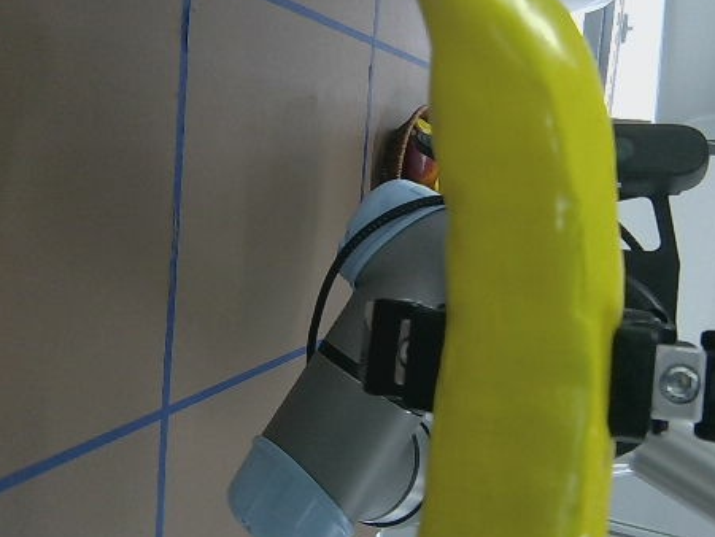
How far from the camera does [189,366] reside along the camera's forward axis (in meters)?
0.71

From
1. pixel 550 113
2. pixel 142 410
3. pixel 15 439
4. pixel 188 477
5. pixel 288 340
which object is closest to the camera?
pixel 550 113

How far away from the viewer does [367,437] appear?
1.330 feet

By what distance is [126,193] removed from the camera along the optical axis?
1.959 feet

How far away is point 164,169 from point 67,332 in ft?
0.52

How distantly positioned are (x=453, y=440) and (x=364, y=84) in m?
0.88

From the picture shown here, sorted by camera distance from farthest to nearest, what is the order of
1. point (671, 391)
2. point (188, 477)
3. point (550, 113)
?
point (188, 477) > point (671, 391) > point (550, 113)

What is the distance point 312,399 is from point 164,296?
289mm

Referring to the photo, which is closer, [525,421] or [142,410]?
[525,421]

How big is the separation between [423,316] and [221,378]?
0.64m

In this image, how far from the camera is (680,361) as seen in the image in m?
0.15

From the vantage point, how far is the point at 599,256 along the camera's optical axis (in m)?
0.13

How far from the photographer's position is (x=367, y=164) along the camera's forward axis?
102.0 cm

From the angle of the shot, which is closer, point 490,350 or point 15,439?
point 490,350

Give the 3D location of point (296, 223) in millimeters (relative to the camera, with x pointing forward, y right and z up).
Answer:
(860, -71, 53)

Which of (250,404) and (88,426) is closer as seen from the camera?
(88,426)

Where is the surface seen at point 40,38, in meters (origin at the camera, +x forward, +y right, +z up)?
(0.502, -0.212, 0.154)

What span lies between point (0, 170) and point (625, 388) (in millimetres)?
458

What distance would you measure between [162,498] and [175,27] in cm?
42.2

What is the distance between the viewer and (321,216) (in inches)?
36.11

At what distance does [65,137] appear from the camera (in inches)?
21.00

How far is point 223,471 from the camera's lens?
2.588 feet

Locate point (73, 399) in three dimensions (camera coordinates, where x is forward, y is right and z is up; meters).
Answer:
(0.580, -0.217, -0.101)
